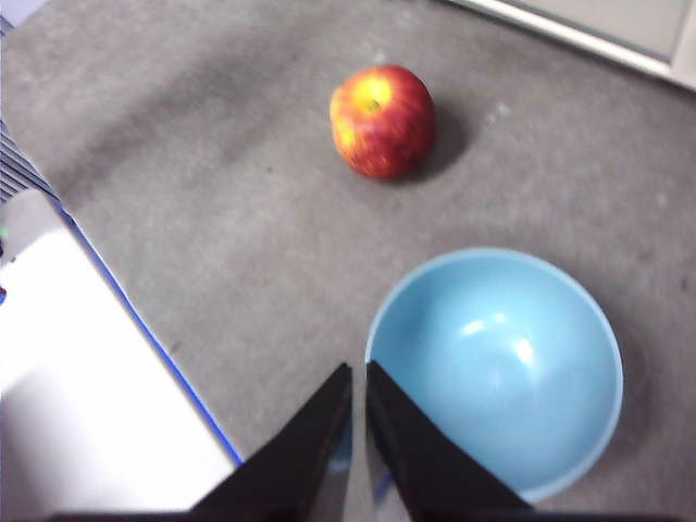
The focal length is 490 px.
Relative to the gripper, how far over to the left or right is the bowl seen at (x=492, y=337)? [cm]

Right by 8.0 cm

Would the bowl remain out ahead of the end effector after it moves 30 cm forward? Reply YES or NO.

NO

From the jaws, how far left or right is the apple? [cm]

Right by 1.7 cm

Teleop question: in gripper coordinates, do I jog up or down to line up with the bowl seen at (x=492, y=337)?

Down

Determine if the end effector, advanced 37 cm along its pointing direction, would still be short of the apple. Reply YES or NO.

NO

